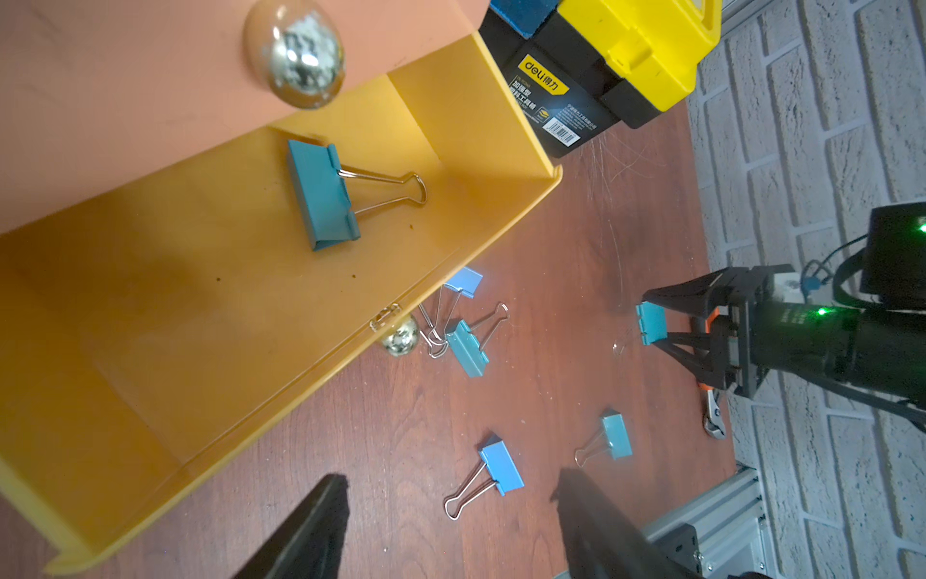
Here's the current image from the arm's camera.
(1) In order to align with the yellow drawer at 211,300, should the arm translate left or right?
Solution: Left
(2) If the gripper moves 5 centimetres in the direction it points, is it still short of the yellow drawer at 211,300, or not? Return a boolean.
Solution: True
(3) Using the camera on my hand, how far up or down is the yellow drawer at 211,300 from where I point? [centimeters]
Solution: 1.4 centimetres up
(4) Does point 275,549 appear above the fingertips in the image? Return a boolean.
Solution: False
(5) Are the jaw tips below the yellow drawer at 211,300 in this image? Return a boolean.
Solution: True
